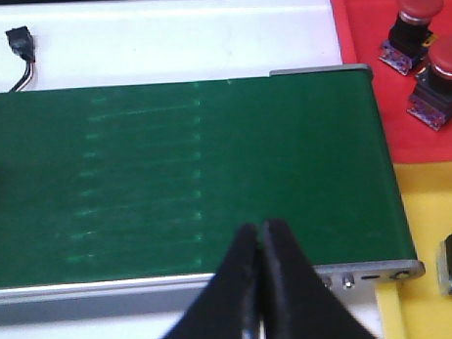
how far should the hand go to the side and up or down to be in front of the yellow tray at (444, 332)
A. left 4.7 inches, down 6.7 inches
B. left 4.7 inches, up 6.7 inches
C. right 4.7 inches, down 6.7 inches
D. right 4.7 inches, up 6.7 inches
=> C.
How much more forward travel do the fingers need to be level with the red cap at (421, 2)?
A. 12.2 inches
B. 8.2 inches
C. 18.2 inches
D. 27.1 inches
=> A.
Along the gripper frame's vertical axis, how far is the red cap at (421, 2) from where the gripper points?
A. up 1.1 inches
B. down 1.1 inches
=> A.
Along the line the hand is pointing, how far ahead of the fingertips does the yellow tray lie?
A. 6.2 inches
B. 2.8 inches
C. 1.8 inches
D. 4.1 inches
=> A.
Looking down from my wrist, is the red cap at (421, 2) off to my left?
A. No
B. Yes
=> A.
